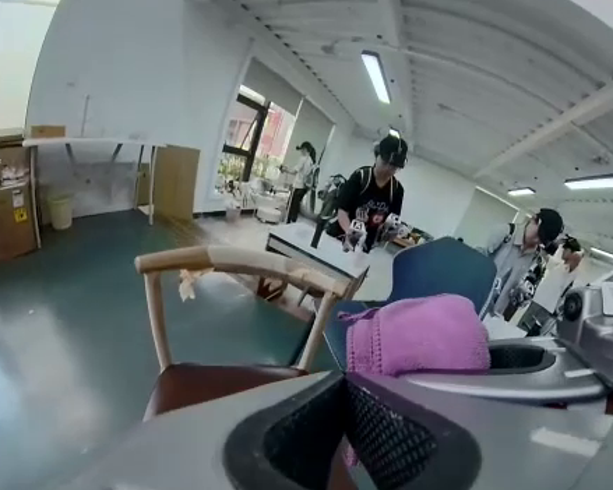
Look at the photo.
[request] how far the purple cloth seen at column 419, row 334 from the chair seen at column 446, row 272
[reply] about 713 mm
[request] Camera-to-purple cloth seen at column 419, row 334 range?
[reply] about 104 mm
[request] Where along the depth axis is the chair seen at column 446, row 272, counting from the camera?
[reply] about 662 mm
[request] Which one is less deep in the scene, the brown seat seen at column 219, row 381 or pixel column 250, row 193?
[reply] the brown seat seen at column 219, row 381
[request] Would pixel column 240, row 91 be farther from the viewpoint than pixel column 164, row 325?
[reply] yes
[request] Tell me the distance from the viewpoint to pixel column 328, row 238.
[reply] about 1435 mm
[request] How far into the scene is pixel column 454, row 256, counting from the camera?
[reply] about 670 mm
